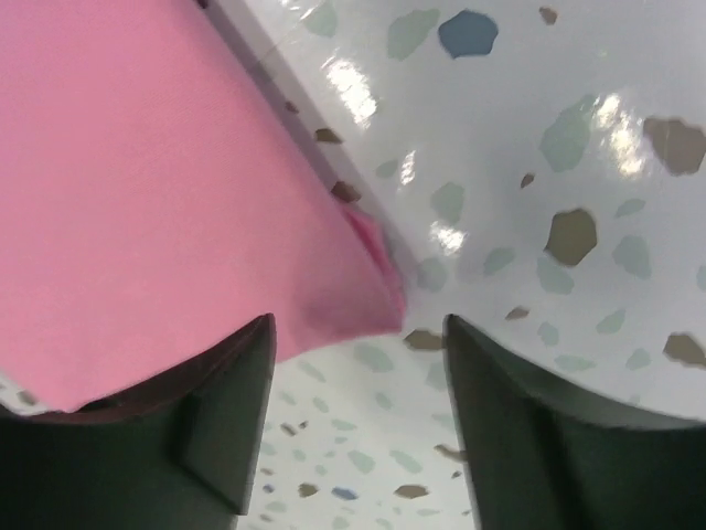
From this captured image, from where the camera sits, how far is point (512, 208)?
141mm

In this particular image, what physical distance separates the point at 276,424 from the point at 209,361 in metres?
0.160

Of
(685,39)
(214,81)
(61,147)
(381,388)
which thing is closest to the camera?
(685,39)

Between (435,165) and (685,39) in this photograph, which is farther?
(435,165)

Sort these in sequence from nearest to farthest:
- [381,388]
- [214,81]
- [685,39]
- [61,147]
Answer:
[685,39] → [214,81] → [61,147] → [381,388]

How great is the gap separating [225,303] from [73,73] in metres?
0.093

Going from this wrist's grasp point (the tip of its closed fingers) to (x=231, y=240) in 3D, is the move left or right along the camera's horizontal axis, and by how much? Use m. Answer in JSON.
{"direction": "left", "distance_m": 0.045}

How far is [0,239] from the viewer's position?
180mm

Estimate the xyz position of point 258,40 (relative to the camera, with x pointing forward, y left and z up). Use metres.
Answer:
(0.134, 0.032, 0.072)

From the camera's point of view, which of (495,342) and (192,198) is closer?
(495,342)

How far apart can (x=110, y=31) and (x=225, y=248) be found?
0.247 feet

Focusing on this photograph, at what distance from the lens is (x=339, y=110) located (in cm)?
13.9

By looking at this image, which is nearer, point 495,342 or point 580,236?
point 495,342

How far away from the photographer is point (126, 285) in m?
0.179

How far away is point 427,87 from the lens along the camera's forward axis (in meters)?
0.128

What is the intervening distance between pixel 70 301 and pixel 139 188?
0.077 m

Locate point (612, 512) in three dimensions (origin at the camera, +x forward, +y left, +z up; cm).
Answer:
(5.6, -3.3, -3.1)

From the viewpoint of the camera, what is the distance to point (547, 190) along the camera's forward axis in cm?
13.5

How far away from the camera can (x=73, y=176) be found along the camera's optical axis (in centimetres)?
15.7

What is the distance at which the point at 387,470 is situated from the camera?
9.50 inches

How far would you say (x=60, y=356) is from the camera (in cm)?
20.7

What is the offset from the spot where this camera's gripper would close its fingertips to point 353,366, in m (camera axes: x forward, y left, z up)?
(0.053, 0.002, -0.026)

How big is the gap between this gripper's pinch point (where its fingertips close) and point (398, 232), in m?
0.036

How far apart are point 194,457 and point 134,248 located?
0.113 meters

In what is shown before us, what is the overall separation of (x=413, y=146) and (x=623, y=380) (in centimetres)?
12.1

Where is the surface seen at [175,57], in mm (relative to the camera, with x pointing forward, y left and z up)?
(129, 56, 64)

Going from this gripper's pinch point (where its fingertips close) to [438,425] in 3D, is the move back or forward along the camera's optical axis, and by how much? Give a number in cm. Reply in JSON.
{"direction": "forward", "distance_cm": 6.0}
